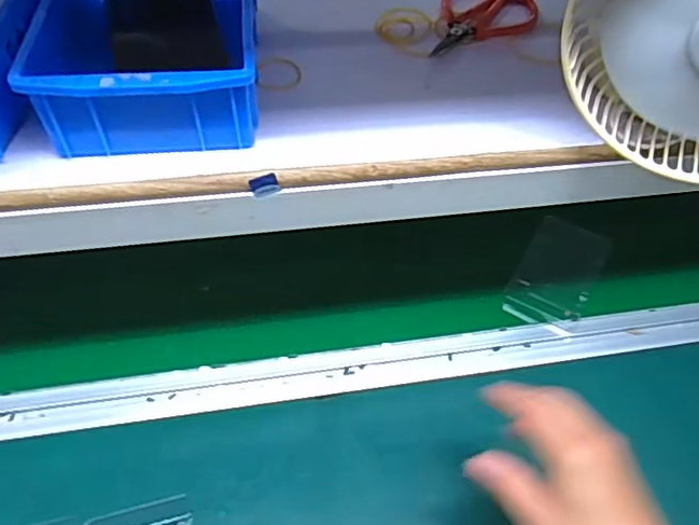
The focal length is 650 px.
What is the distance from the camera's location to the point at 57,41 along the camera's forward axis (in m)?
0.463

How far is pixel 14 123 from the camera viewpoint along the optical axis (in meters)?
0.428

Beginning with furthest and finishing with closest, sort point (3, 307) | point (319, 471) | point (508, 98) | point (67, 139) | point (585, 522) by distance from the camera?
point (3, 307) > point (319, 471) > point (508, 98) > point (67, 139) > point (585, 522)

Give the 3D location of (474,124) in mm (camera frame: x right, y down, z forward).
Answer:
(92, -100, 453)

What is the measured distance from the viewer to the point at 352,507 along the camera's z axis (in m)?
0.508

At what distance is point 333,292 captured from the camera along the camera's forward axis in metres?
0.743

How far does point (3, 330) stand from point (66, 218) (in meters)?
0.301

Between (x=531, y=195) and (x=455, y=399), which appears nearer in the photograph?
(x=531, y=195)

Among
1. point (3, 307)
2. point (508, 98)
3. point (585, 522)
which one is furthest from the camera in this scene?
point (3, 307)

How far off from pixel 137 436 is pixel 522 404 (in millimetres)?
315

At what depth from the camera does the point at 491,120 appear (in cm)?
45.3

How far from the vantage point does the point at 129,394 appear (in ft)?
1.912

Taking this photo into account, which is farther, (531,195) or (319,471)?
(319,471)

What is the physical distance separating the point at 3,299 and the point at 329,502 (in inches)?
15.70

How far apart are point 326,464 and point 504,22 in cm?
39.2

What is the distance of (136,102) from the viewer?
395 mm

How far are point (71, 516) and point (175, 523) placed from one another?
75 millimetres

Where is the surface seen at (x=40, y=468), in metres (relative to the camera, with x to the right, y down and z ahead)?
(-0.235, 0.157, 0.534)

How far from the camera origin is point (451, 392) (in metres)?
0.550

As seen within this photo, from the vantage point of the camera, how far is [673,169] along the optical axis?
415 mm

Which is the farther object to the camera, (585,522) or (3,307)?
(3,307)

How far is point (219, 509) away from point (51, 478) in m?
0.132

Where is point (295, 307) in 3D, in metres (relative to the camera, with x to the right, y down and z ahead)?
(-0.057, 0.050, 0.744)
